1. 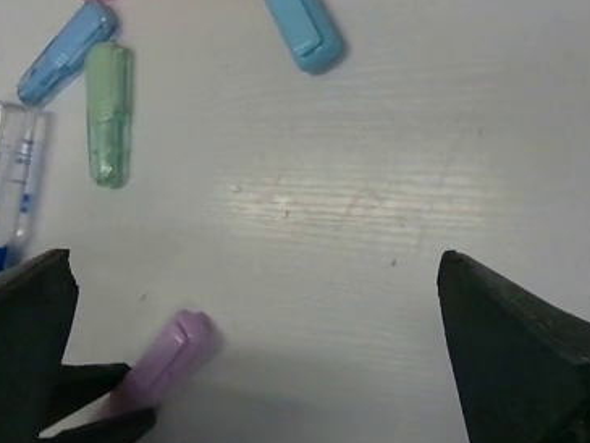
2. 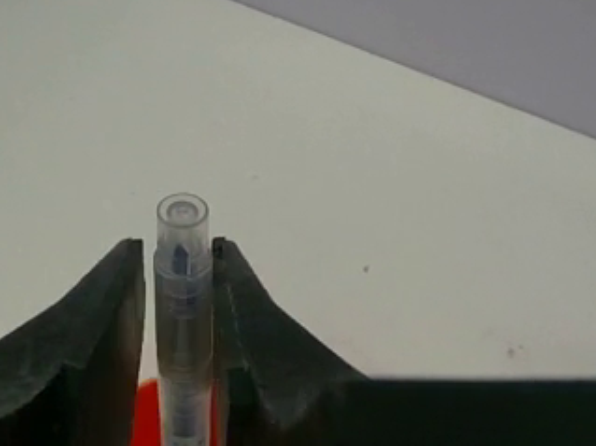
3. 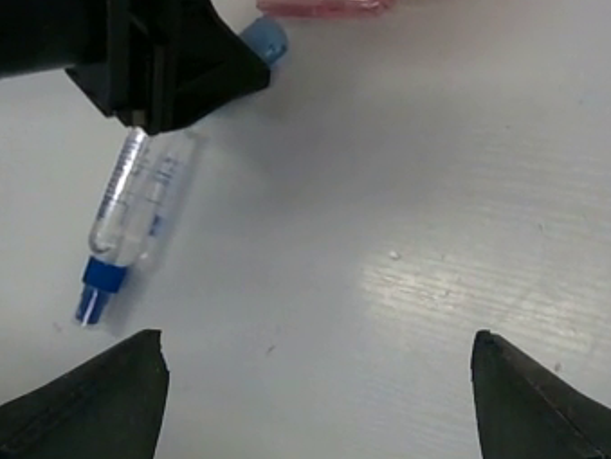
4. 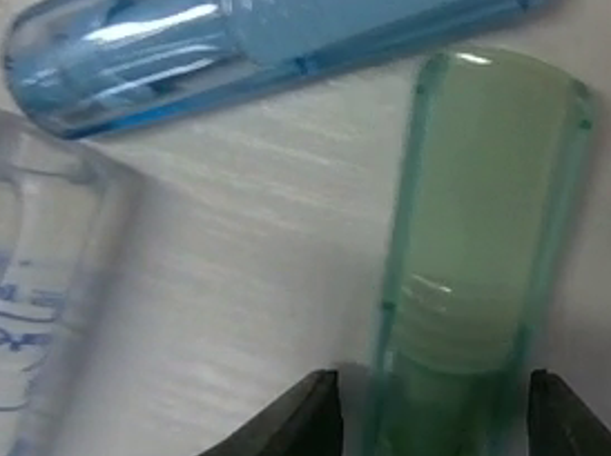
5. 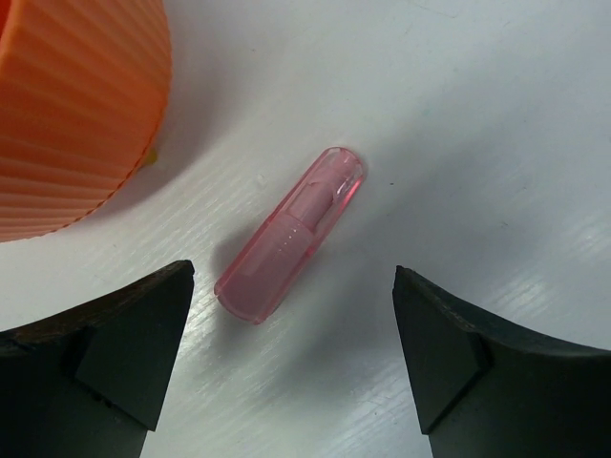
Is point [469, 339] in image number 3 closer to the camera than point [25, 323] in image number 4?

no

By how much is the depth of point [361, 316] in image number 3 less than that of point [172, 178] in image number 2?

0.105 metres

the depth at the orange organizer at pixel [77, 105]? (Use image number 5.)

roughly 0.102 metres

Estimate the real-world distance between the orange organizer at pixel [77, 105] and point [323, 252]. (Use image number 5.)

roughly 0.106 metres

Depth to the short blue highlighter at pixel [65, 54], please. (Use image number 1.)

roughly 0.378 metres

